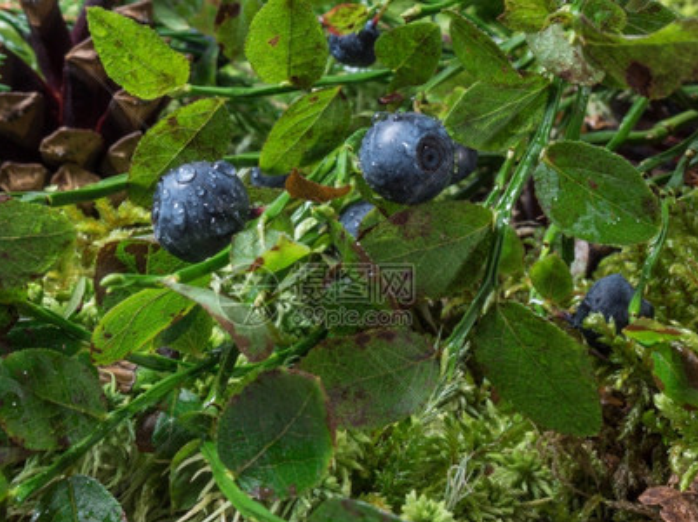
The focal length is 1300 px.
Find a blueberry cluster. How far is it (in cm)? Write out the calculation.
Pixel: (411, 157)
Endpoints: (359, 150), (474, 166)
Apparent size = sqrt((474 - 359)**2 + (166 - 150)**2) = 116 px
Real size ~ 1.0 cm
Depth = focal length * real size / apparent size = 1300 * 1.0 / 116 = 11.2 cm
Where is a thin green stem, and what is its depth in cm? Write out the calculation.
Pixel: (105, 430)
Endpoints: (13, 498), (214, 359)
Apparent size = sqrt((214 - 13)**2 + (498 - 359)**2) = 244 px
Real size ~ 2.1 cm
Depth = focal length * real size / apparent size = 1300 * 2.1 / 244 = 11.2 cm
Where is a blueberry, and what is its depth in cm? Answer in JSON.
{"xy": [199, 209], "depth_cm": 10.5}
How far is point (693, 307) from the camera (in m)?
0.139
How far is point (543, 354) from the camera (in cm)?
10.9
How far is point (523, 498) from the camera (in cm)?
12.8
